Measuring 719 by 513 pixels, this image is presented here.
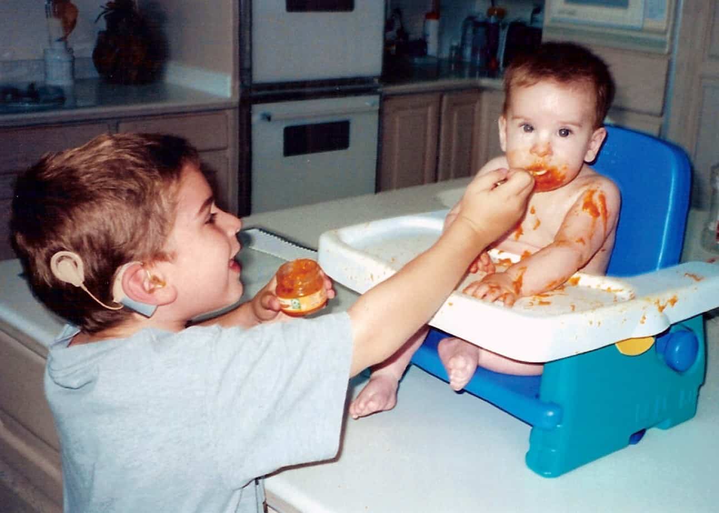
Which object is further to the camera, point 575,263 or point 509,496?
point 575,263

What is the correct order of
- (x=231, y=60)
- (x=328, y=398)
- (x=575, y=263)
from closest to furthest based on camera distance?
(x=328, y=398)
(x=575, y=263)
(x=231, y=60)

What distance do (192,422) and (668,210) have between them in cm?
68

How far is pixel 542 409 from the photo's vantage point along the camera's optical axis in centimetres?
82

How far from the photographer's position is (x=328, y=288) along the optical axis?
97cm

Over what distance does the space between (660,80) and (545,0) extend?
87cm

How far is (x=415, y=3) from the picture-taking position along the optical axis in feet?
14.6

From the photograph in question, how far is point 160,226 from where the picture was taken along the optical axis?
812mm

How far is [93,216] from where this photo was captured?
2.58 ft

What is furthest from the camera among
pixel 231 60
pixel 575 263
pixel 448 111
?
pixel 448 111

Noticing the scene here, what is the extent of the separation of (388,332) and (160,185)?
28 centimetres

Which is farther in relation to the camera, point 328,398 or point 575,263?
point 575,263

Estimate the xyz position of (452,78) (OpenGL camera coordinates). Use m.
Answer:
(0.44, 0.85, -3.82)

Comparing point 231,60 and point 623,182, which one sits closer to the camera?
point 623,182

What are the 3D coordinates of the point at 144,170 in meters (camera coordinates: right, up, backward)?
(-0.22, 0.09, -0.81)

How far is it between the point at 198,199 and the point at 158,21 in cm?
291

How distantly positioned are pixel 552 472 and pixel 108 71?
296 cm

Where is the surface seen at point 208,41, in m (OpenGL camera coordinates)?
(-0.61, 0.86, -3.22)

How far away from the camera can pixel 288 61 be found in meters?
3.25

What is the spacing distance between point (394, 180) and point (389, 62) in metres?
0.75

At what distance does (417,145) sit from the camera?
151 inches

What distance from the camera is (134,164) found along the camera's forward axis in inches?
31.9

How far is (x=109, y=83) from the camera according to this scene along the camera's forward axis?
3312mm
